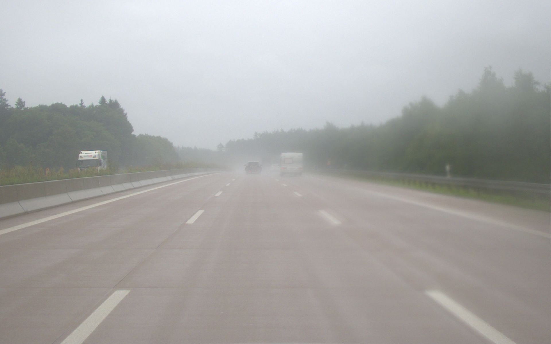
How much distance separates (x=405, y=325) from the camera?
30.0 feet

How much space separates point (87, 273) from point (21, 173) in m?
19.0

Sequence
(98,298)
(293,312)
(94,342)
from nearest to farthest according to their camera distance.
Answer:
(94,342) → (293,312) → (98,298)

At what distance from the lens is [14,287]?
11.7m

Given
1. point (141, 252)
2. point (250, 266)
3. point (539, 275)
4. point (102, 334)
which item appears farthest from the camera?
point (141, 252)

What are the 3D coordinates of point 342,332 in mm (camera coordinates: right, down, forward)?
(600, 1434, 8630)

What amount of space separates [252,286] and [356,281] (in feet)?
4.41

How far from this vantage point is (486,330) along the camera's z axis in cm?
892

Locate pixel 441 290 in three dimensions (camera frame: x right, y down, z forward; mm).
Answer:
(1947, 1413, 11435)

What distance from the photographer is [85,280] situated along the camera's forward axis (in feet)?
40.3

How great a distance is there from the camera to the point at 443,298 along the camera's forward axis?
428 inches

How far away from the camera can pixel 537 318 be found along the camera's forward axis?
31.5 feet

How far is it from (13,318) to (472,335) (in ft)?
14.2

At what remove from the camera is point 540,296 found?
443 inches

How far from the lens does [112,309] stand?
9.88 meters

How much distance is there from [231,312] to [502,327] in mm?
2694

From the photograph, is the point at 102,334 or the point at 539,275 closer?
the point at 102,334

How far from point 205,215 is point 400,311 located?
16.5 meters

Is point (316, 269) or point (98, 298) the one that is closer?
point (98, 298)

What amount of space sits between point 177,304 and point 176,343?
2180 mm

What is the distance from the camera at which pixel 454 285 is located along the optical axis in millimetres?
11829

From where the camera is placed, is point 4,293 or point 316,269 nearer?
point 4,293

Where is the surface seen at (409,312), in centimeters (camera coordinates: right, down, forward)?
(136, 142, 979)
